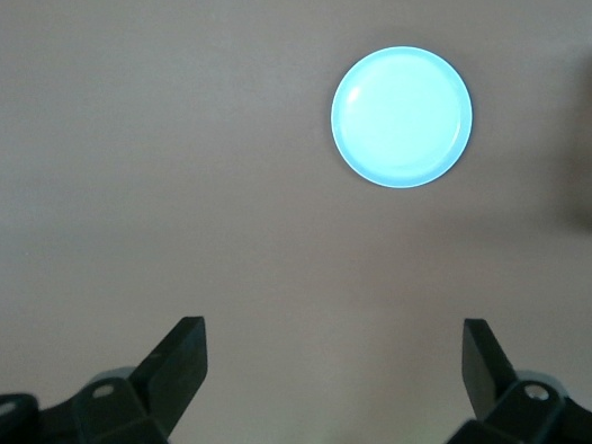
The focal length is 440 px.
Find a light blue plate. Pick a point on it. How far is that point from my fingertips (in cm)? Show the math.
Where the fingertips would meet: at (334, 343), depth: about 16.4 cm
Light blue plate: at (401, 116), depth: about 59.0 cm
Ahead = object depth - fingertip depth = 59.0 - 16.4 = 42.6 cm
Right of the fingertips: about 6.4 cm
Down from the fingertips: about -14.5 cm
Total distance = sqrt(ahead^2 + right^2 + down^2) = sqrt(42.6^2 + 6.4^2 + (-14.5)^2) = 45.5 cm
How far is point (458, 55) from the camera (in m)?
0.581
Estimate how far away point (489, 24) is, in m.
0.573
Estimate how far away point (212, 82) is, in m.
0.608
